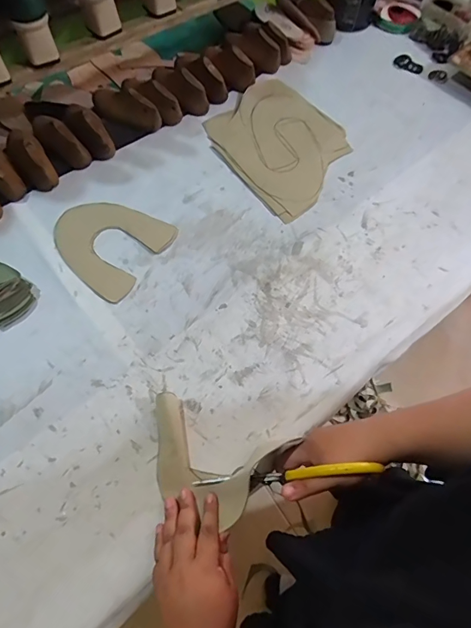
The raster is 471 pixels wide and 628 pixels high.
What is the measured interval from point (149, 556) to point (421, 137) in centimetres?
78.9

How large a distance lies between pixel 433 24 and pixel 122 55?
0.73 metres

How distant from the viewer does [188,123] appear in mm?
764

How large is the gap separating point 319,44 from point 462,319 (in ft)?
3.48

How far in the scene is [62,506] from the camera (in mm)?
476

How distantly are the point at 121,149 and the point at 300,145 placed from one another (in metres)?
0.32

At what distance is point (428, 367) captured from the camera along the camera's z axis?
136.6 cm

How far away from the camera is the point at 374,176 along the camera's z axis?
27.71 inches

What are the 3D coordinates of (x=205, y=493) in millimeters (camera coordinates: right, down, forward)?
(-35, 210, 480)

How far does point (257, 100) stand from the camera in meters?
0.78

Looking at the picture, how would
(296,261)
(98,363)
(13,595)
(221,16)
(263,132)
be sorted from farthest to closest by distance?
(221,16) → (263,132) → (296,261) → (98,363) → (13,595)

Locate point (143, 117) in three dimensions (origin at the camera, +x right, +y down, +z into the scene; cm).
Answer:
(-16.2, -34.5, 72.0)

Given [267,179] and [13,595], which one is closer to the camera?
[13,595]

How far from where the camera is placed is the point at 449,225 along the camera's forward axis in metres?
0.67

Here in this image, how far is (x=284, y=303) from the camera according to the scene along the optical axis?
604 mm

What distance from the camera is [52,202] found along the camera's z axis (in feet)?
2.18

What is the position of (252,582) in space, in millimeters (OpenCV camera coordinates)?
(46, 718, 1095)

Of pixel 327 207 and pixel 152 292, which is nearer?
pixel 152 292

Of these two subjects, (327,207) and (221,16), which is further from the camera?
(221,16)

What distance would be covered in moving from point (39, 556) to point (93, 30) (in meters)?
0.77

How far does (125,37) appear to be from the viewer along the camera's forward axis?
2.251ft

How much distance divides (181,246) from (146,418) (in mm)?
267

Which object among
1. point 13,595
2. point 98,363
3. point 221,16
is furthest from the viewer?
point 221,16
